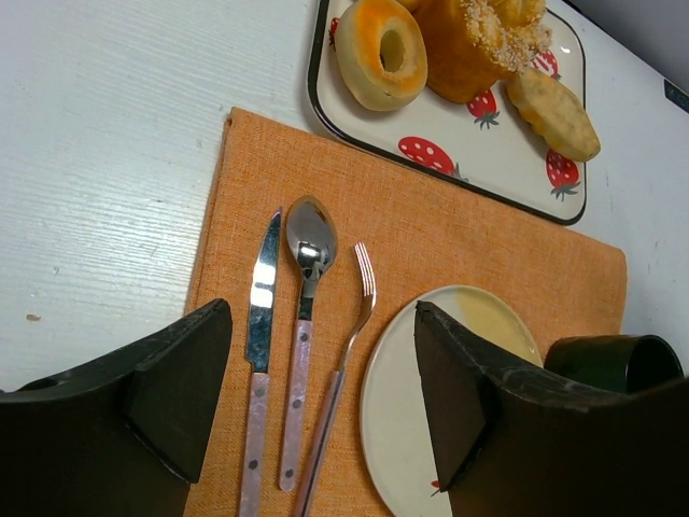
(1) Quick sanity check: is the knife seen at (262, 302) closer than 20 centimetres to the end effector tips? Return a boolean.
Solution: true
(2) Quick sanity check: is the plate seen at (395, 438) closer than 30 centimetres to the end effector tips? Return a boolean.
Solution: true
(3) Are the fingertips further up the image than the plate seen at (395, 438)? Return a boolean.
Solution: true
